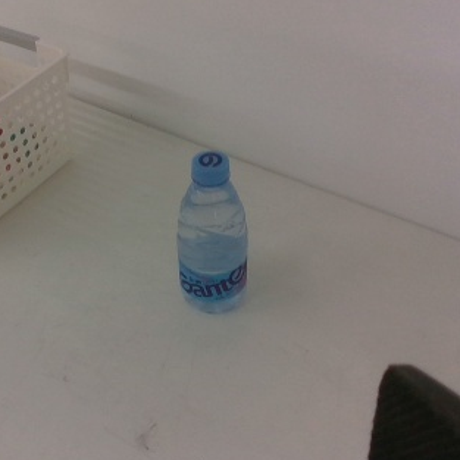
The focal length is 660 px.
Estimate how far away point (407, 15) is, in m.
0.583
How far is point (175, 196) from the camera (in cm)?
75.1
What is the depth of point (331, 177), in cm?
75.2
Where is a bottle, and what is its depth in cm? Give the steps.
Position in the image: (212, 221)
Edges: (178, 232), (246, 232)
Size in the image = 246 - 178 = 68 px
Physical size ~ 5.8 cm
Distance from the camera = focal length * physical size / size in the image = 660 * 5.8 / 68 = 56.3 cm
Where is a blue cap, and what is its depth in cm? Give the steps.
Position in the image: (212, 162)
Edges: (191, 168), (228, 168)
Size in the image = 228 - 191 = 37 px
Physical size ~ 2.9 cm
Distance from the camera = focal length * physical size / size in the image = 660 * 2.9 / 37 = 51.7 cm
